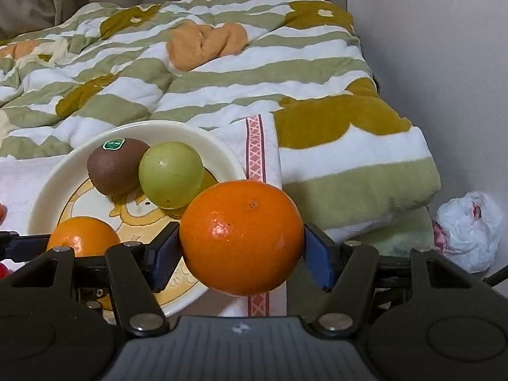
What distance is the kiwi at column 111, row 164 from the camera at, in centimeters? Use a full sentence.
The depth of the kiwi at column 111, row 164 is 26.7 centimeters.
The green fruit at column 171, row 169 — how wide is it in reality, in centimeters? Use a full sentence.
The width of the green fruit at column 171, row 169 is 5.4 centimeters.
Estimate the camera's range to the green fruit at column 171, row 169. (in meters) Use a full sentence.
The estimated depth of the green fruit at column 171, row 169 from the camera is 0.246 meters.
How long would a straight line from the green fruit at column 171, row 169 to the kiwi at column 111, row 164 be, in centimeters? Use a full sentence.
A straight line from the green fruit at column 171, row 169 to the kiwi at column 111, row 164 would be 6.3 centimeters long.
